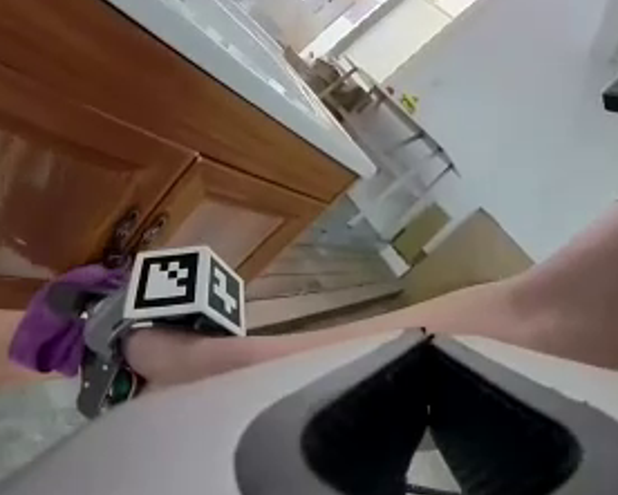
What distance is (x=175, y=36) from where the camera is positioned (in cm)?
24.4

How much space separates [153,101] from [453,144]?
2.754 meters

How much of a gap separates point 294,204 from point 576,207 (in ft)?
8.301

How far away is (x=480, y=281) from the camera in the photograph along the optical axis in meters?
2.402

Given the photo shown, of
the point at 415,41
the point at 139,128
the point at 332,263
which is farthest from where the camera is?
the point at 415,41

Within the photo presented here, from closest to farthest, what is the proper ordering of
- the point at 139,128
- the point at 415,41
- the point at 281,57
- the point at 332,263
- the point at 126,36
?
the point at 126,36
the point at 139,128
the point at 281,57
the point at 332,263
the point at 415,41

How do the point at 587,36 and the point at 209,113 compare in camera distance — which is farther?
the point at 587,36

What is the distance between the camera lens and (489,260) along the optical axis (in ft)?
7.788

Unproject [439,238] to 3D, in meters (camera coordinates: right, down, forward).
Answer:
(1.030, -0.047, 2.584)

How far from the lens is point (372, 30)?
342.2 cm

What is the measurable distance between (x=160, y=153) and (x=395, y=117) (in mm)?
2770

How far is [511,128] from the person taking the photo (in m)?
2.309

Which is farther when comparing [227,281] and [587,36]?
[587,36]

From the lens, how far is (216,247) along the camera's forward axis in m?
0.537

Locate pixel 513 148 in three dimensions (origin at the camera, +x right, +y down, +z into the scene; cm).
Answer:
(163.3, -76.6, 230.3)

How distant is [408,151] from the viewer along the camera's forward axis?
8.547 feet

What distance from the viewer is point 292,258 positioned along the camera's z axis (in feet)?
5.073

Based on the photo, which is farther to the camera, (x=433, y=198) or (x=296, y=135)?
(x=433, y=198)

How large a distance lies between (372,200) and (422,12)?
243.8cm

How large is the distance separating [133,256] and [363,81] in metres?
2.694

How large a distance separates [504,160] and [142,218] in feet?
8.850

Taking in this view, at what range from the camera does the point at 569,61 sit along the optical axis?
2.005 meters

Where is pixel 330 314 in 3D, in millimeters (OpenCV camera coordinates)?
(88, 299, 1550)
